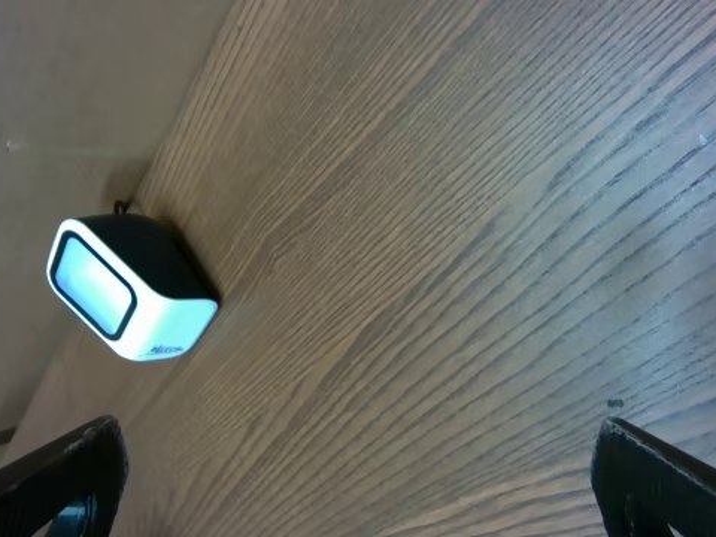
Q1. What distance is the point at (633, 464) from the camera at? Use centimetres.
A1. 8.2 centimetres.

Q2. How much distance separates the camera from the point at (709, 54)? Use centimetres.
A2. 19.6 centimetres.

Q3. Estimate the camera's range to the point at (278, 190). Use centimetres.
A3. Roughly 35.9 centimetres.

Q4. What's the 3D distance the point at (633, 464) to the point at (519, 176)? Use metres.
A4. Around 0.190 metres, point to point.

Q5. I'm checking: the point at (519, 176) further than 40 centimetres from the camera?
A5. No

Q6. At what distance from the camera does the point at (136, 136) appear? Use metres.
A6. Maybe 0.429 metres.

